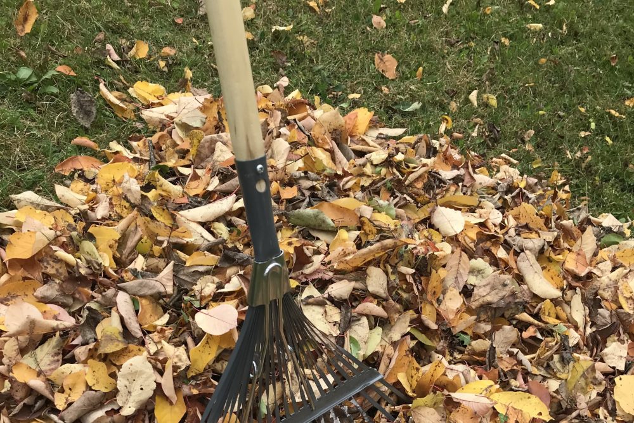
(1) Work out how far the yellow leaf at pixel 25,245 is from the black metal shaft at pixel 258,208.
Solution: approx. 34 cm
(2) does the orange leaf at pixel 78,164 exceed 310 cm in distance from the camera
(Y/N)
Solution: N
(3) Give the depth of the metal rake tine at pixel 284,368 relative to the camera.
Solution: approx. 101 cm
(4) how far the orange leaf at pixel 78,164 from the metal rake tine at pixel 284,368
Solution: approx. 54 cm
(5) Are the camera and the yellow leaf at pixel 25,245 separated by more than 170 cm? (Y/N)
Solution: N
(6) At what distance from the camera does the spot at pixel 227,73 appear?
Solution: approx. 87 cm
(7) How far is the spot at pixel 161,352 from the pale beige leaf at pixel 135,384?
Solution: approx. 6 cm
